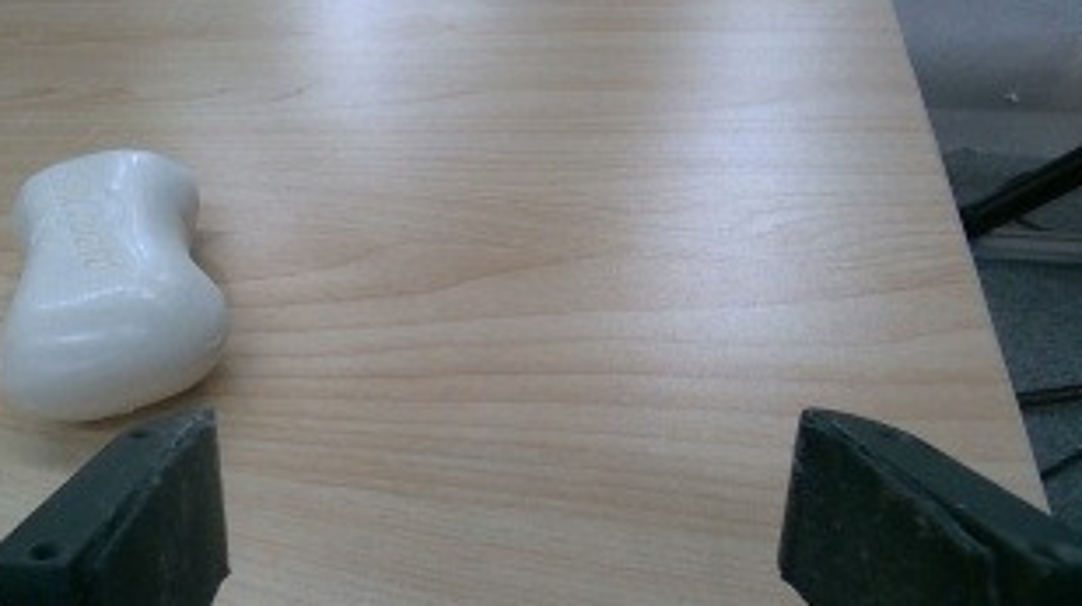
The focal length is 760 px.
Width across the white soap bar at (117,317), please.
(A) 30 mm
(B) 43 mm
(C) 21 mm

B

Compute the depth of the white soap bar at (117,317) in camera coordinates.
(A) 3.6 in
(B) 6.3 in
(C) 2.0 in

B

